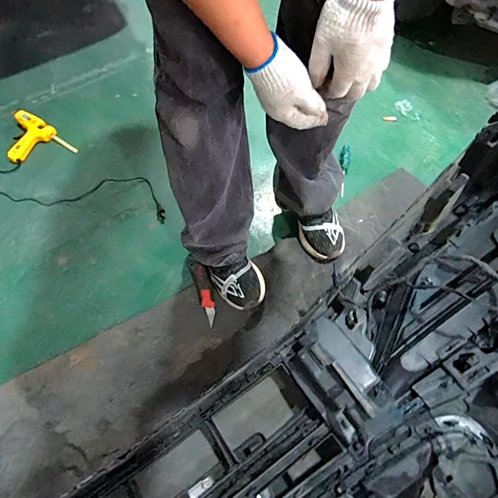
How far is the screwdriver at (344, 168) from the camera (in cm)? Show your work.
Opposite edges: (347, 145), (340, 198)
Physical size parallel to the image plane ≈ 15.5 cm
Size in the image = √((347 − 340)² + (198 − 145)²) = 53 px
Focal length ≈ 340 px
Distance from the camera = focal length × physical size / size in the image = 340 × 15.5 / 53 = 99.4 cm
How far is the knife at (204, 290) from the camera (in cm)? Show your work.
Opposite edges: (193, 261), (212, 326)
Physical size parallel to the image plane ≈ 16.2 cm
Size in the image = √((212 − 193)² + (326 − 261)²) = 68 px
Distance from the camera = focal length × physical size / size in the image = 340 × 16.2 / 68 = 81.0 cm
